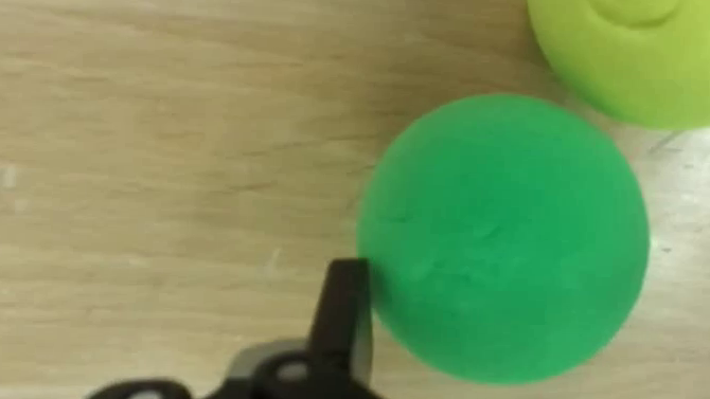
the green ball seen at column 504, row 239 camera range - 13.4 centimetres
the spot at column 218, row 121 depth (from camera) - 17.8 centimetres
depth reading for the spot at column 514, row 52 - 17.9 centimetres
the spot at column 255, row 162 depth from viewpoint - 18.1 centimetres
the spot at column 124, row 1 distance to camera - 17.0 centimetres
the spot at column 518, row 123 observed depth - 14.2 centimetres
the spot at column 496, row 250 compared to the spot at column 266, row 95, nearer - the spot at column 496, row 250
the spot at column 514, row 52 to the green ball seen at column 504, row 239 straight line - 6.2 centimetres
